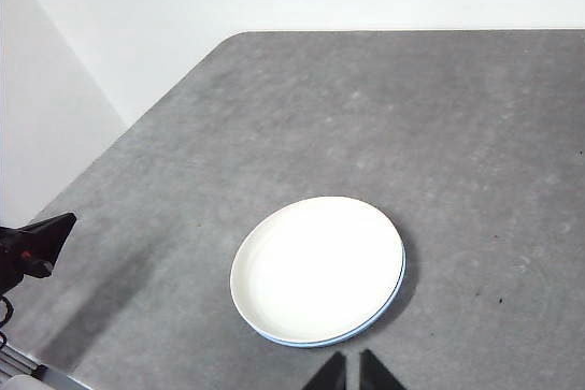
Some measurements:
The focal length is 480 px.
* **the round cream matte plate depth estimate:** 0.576 m
* **true width of the round cream matte plate:** 0.202 m
